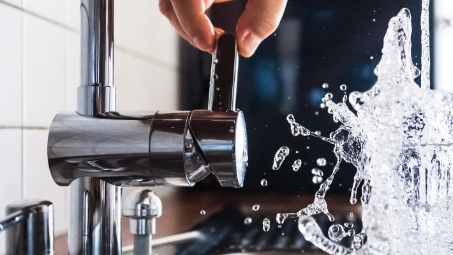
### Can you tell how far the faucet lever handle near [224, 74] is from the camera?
Maybe 522 mm.

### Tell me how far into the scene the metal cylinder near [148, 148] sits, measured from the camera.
It's roughly 479 mm from the lens.

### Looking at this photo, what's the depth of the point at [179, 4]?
I'd estimate 589 mm.

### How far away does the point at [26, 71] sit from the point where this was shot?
Depth: 605 mm.

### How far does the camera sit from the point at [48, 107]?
I'd estimate 640 mm.

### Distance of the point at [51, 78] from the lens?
I'd estimate 646 mm.

